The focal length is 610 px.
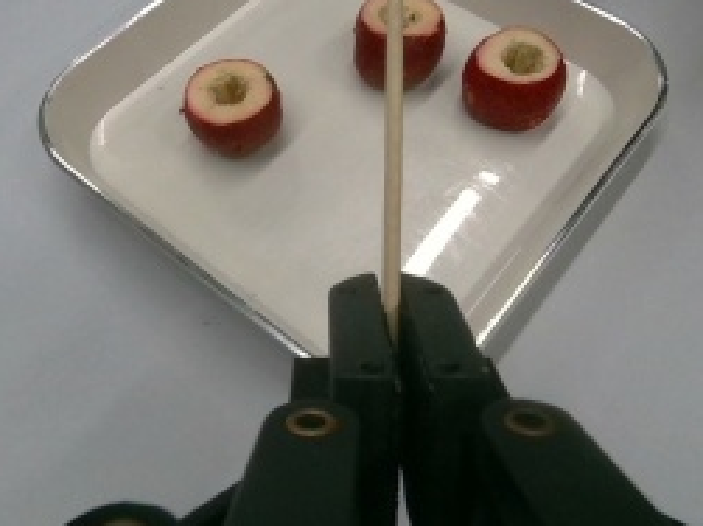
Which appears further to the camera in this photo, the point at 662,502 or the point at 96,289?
the point at 96,289

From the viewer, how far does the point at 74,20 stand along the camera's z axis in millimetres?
225

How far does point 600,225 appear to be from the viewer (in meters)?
0.18

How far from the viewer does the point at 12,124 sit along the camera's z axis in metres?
0.20

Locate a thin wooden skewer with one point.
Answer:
(393, 124)

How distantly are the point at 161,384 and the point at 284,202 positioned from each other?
6.4 centimetres

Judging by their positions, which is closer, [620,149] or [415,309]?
[415,309]

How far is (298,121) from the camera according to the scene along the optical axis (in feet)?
0.65

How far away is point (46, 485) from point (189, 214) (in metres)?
0.08

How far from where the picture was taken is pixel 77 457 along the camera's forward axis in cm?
14.7

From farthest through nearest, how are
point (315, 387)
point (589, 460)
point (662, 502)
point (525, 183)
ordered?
1. point (525, 183)
2. point (662, 502)
3. point (315, 387)
4. point (589, 460)

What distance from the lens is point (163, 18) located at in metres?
0.20

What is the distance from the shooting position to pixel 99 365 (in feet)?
0.52

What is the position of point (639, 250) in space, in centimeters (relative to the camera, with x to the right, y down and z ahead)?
(8.3, -0.4, 18.0)

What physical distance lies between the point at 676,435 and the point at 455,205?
3.31 inches

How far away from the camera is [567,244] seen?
180 mm

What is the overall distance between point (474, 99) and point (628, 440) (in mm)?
106

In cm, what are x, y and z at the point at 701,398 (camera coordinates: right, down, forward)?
(9.0, 3.5, 15.8)
